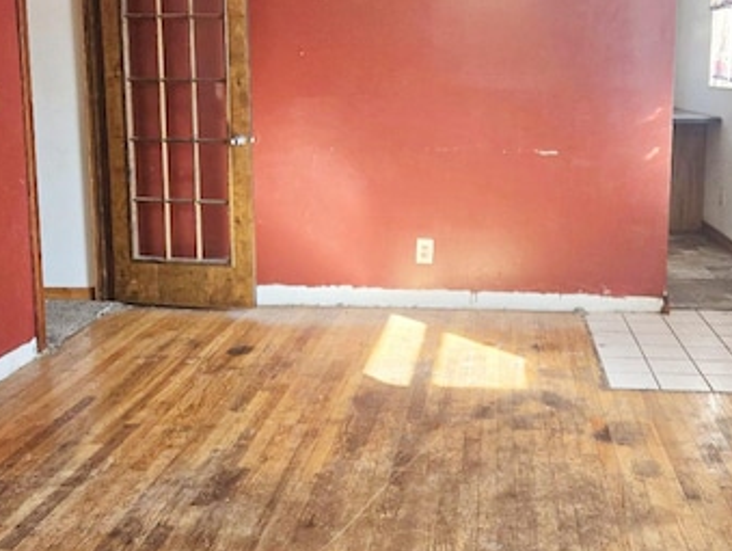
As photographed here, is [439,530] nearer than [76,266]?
Yes

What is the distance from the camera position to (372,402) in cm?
338

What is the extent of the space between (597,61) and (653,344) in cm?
150

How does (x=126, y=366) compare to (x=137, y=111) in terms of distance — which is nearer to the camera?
(x=126, y=366)

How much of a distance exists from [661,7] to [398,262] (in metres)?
1.95

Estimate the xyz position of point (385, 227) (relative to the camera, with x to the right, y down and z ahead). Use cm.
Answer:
(11, -27, 467)

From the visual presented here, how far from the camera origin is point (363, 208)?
467 centimetres

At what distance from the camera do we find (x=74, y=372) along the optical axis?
3841mm

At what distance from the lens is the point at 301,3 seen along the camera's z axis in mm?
4497

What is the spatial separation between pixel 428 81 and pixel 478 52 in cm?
31

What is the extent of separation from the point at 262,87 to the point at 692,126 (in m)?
3.56

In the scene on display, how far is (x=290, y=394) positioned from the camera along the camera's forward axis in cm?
350

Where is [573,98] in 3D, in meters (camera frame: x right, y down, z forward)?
(1.11, -0.94, 4.36)

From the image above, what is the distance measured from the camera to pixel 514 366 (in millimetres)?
3750

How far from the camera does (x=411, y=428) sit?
311cm

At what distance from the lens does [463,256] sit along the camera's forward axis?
464cm

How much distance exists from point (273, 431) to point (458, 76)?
2.24m

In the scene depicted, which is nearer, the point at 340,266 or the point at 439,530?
the point at 439,530

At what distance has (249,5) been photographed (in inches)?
178

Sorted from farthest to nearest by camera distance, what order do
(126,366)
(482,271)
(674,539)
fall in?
(482,271) → (126,366) → (674,539)

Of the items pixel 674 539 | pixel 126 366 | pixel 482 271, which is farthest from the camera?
pixel 482 271

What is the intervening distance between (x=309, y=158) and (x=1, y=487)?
2.42 meters

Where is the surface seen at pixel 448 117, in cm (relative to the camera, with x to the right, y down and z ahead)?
(45, -86, 450)
